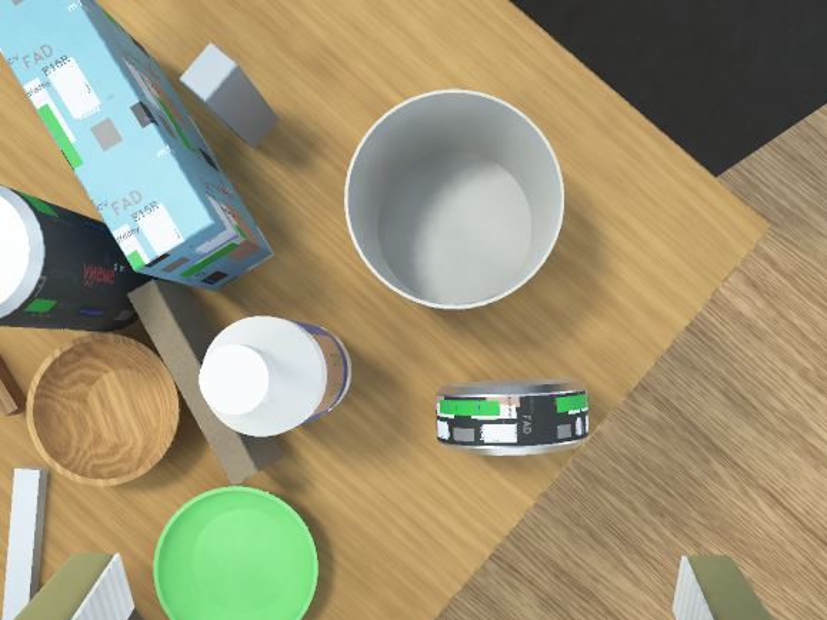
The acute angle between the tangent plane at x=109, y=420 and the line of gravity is 90°.
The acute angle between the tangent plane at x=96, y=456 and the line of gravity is 43°.
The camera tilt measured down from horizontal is 85°.
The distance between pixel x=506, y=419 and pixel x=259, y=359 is 12 cm.
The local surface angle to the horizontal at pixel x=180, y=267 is 90°.
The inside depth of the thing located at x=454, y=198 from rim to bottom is 8 cm.
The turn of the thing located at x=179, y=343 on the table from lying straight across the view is 61°.
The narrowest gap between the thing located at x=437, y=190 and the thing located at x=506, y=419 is 4 cm.
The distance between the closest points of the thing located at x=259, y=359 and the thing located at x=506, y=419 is 5 cm.
